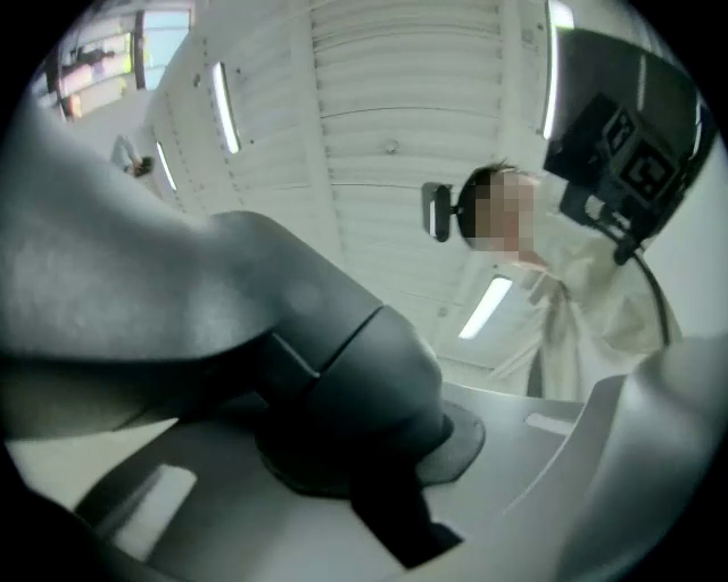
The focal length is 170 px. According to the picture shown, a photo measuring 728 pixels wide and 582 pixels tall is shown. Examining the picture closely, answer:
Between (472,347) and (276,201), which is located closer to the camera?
(276,201)

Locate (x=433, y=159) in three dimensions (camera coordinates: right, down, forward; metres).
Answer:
(0.589, -1.058, 1.151)

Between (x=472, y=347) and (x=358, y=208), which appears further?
(x=472, y=347)

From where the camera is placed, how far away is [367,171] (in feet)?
4.675

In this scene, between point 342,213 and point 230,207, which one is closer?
point 342,213

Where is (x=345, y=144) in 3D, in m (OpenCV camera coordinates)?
(-0.154, -1.331, 1.310)

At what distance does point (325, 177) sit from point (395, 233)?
3.083 feet

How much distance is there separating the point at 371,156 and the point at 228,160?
223.4cm

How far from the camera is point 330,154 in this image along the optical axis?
1415 mm

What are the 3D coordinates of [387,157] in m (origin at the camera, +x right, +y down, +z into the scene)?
(0.221, -1.149, 1.278)

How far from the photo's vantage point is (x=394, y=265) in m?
2.109

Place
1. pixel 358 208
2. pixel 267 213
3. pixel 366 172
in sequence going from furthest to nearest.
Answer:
pixel 267 213 > pixel 358 208 > pixel 366 172

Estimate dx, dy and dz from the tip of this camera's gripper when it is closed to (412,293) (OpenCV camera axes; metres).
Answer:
(0.687, 0.019, 2.204)

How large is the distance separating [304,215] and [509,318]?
9.916 ft

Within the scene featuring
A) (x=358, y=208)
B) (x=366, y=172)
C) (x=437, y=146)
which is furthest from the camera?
(x=358, y=208)

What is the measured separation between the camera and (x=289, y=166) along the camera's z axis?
64.17 inches

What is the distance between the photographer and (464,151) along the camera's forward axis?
1.010 metres

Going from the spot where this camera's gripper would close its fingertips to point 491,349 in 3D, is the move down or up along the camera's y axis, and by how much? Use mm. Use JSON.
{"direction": "down", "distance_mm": 958}

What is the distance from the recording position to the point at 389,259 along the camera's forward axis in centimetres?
207.5

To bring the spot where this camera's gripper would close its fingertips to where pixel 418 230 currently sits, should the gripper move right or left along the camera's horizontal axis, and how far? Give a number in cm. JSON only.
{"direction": "right", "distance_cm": 56.8}

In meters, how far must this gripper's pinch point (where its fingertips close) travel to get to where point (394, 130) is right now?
1.690

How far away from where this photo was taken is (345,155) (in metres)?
1.381

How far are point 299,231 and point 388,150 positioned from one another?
1580mm

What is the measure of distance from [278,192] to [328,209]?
2.710ft

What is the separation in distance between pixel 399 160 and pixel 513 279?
5.472 feet

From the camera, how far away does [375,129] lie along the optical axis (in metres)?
1.130

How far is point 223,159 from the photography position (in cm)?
178.7
